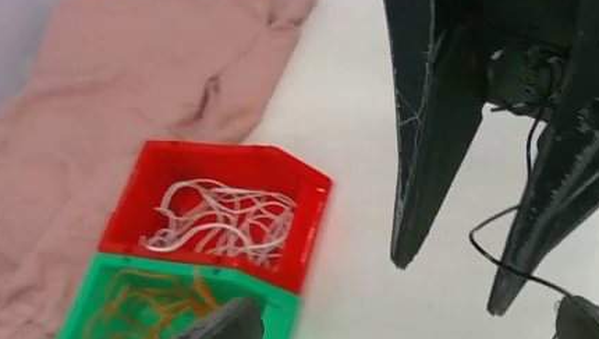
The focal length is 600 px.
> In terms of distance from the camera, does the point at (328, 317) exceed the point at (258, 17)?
no
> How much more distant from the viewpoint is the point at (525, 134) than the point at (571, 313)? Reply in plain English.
Relative to the camera, the point at (525, 134) is deeper than the point at (571, 313) by 45 cm.
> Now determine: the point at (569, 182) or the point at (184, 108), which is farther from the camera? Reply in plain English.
Comparing how far the point at (569, 182) and the point at (184, 108) are from the camera, the farther is the point at (184, 108).
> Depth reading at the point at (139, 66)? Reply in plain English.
From where the picture was taken, the point at (139, 66) is about 78 cm away.
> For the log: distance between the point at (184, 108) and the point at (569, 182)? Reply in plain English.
Taking depth into account, the point at (184, 108) and the point at (569, 182) are 57 cm apart.
